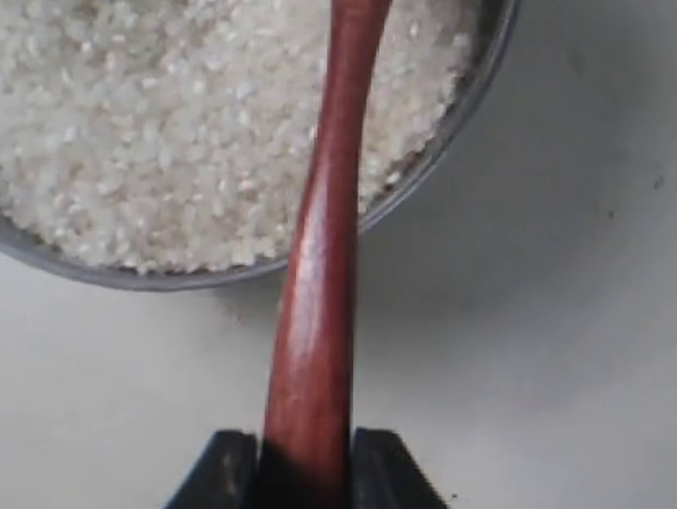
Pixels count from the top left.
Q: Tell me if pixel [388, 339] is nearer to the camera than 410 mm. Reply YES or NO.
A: YES
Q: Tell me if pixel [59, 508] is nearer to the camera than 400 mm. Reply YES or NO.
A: YES
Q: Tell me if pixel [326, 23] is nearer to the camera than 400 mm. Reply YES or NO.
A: YES
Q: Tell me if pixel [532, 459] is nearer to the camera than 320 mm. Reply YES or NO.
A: YES
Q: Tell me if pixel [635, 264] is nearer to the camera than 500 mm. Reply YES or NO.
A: YES
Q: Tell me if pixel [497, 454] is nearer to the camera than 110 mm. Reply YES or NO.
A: NO
